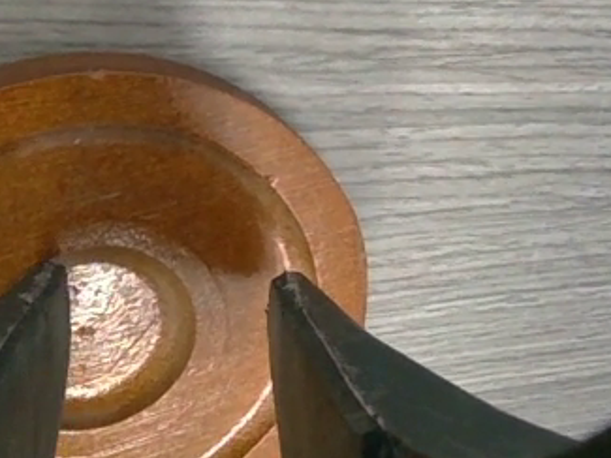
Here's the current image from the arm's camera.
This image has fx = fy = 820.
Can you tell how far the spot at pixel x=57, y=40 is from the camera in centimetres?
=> 13.0
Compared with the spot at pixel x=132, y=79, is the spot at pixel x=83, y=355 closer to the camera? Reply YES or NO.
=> NO
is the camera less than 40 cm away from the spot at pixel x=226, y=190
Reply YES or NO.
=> YES
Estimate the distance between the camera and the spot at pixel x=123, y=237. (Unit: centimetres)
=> 14.4
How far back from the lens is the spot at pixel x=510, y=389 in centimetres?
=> 21.6
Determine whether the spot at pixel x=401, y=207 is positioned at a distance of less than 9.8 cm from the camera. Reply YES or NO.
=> NO
